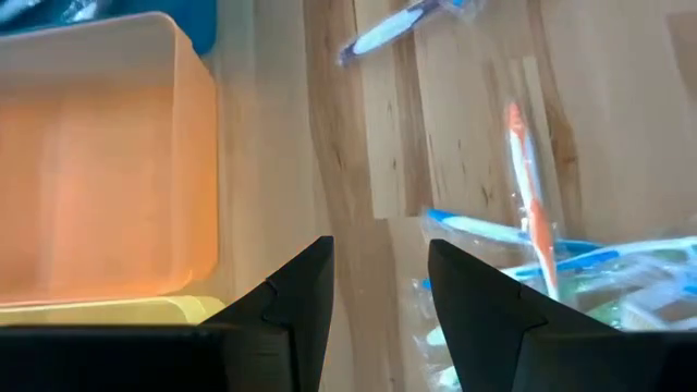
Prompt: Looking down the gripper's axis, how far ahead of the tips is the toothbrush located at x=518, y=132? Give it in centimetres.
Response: Approx. 17.0 centimetres

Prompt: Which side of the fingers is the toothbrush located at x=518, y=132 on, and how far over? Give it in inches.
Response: 4.6 inches right

